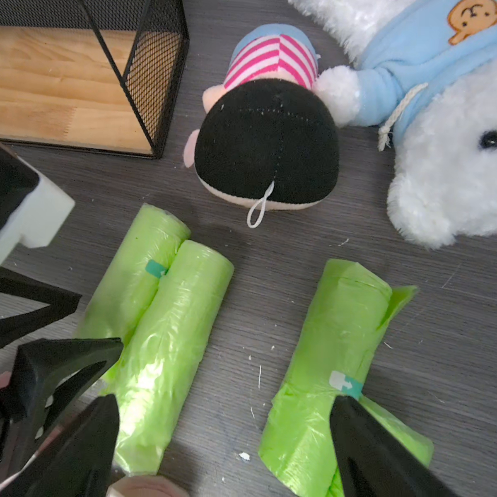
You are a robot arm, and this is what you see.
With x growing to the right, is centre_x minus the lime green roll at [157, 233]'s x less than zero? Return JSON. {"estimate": "no"}
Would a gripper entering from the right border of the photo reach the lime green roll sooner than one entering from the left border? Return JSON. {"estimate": "no"}
